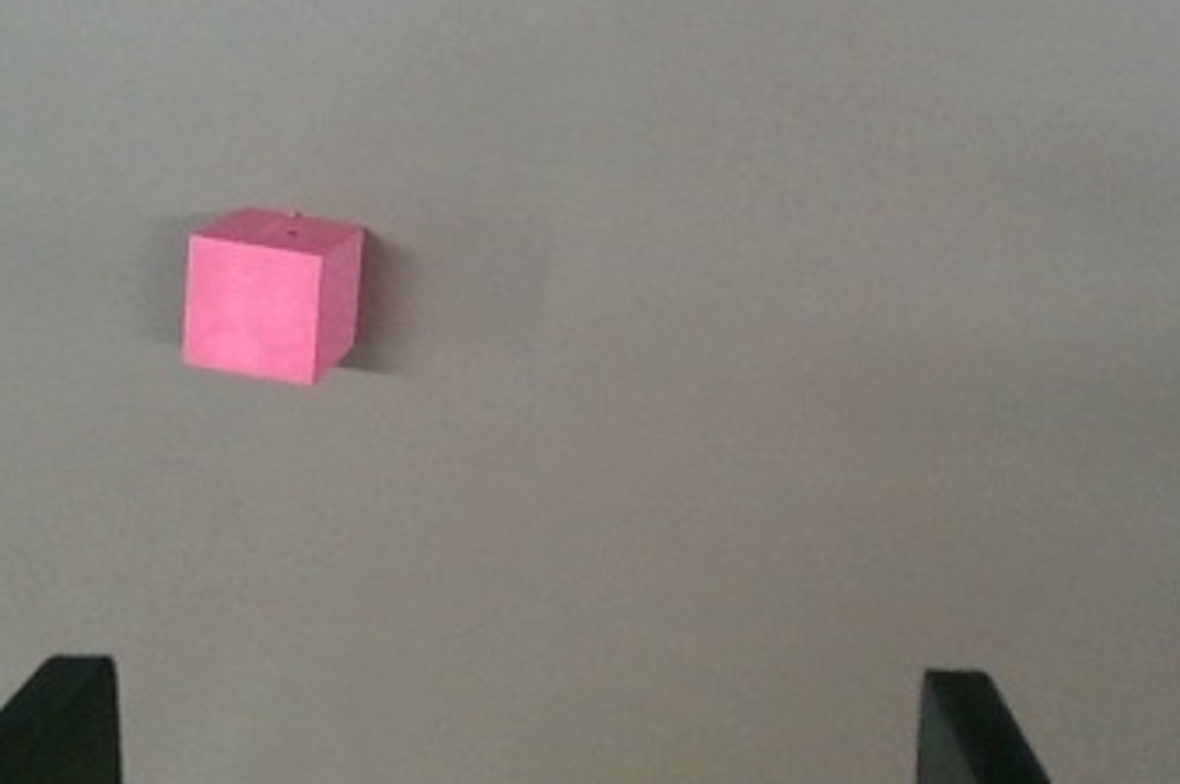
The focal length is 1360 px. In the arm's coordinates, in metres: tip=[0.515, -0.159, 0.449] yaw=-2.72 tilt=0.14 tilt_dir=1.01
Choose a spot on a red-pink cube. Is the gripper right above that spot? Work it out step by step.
Red-pink cube: at (271, 288)
Where the gripper would land: (701, 201)
Error right in the picture ≈ -0.181 m
Error up in the picture ≈ -0.028 m
Picture right, in the arm's axes = (cos(yaw), sin(yaw)) = (cos(-2.72), sin(-2.72)) = (-0.912, -0.409)
Picture up, in the arm's axes = (-sin(yaw), cos(yaw)) = (0.409, -0.912)
Move = error right × picture right + error up × picture up = -0.181 × (-0.912, -0.409) + (-0.028) × (0.409, -0.912) = (0.154, 0.100) m
Goal = tip + move = (0.515, -0.159) + (0.154, 0.100) = (0.669, -0.059) m
Distance to move = √(0.154² + 0.100²) = 0.184 m
Lined up (within 0.02 m)? 0.184 ≥ 0.02, so no
